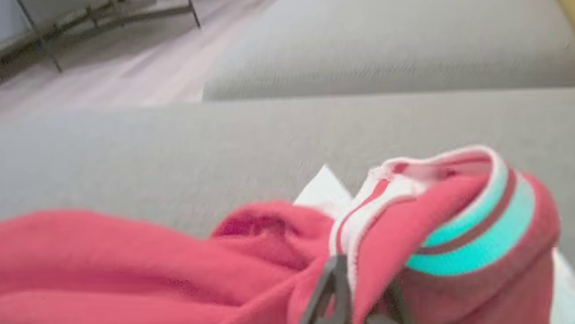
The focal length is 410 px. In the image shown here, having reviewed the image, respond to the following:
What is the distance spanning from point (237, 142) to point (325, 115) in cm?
7.9

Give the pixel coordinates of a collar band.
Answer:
[482, 233]

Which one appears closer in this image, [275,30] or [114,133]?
[114,133]

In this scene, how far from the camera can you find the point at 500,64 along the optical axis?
0.501m

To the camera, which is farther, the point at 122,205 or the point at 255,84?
the point at 255,84

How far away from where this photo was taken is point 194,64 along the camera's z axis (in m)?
1.877

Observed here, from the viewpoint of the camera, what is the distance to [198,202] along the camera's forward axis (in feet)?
0.954

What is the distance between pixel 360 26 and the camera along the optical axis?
621 mm

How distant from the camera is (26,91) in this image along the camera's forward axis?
6.960 ft

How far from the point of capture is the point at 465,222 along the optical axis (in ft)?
0.291

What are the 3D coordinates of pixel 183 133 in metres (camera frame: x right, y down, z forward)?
(-0.094, -0.024, 0.401)

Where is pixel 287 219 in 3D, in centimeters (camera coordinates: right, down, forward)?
(0.0, 2.5, 18.0)

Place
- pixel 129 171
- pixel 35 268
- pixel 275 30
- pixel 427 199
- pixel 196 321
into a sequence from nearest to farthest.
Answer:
1. pixel 427 199
2. pixel 196 321
3. pixel 35 268
4. pixel 129 171
5. pixel 275 30

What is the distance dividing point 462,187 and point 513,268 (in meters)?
0.024

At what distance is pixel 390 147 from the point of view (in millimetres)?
293

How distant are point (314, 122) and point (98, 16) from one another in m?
3.106

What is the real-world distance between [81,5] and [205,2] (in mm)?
722

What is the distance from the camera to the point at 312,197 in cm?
22.9
